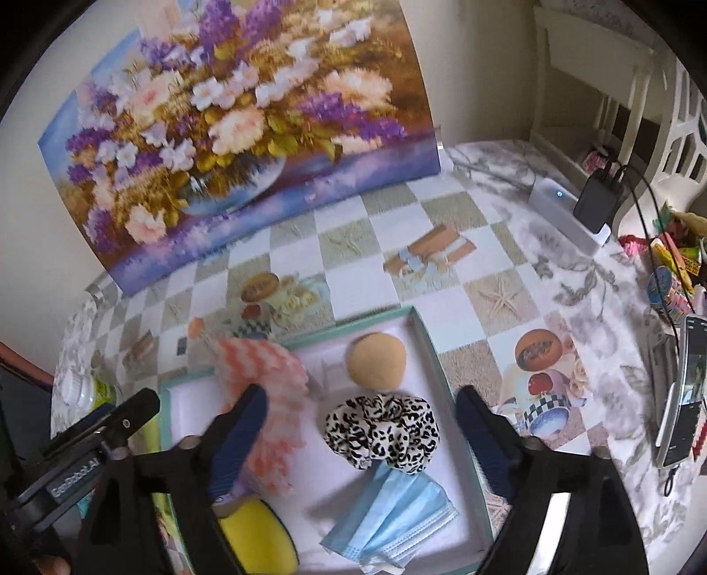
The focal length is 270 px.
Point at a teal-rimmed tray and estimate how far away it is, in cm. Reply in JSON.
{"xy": [426, 350], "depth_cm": 22.2}
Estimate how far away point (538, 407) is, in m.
0.187
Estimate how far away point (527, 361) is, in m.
0.207
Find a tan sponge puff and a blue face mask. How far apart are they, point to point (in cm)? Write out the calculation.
Tan sponge puff: at (375, 361), depth ≈ 22.0 cm
Blue face mask: at (393, 520), depth ≈ 14.7 cm
Difference in the image plane ≈ 10.5 cm
Depth difference = 22.0 - 14.7 = 7.3 cm
Distance = sqrt(difference in the image plane^2 + depth difference^2) = sqrt(10.5^2 + 7.3^2) = 12.8 cm
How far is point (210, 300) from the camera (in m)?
0.318
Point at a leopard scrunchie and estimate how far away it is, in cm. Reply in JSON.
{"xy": [382, 429], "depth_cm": 17.4}
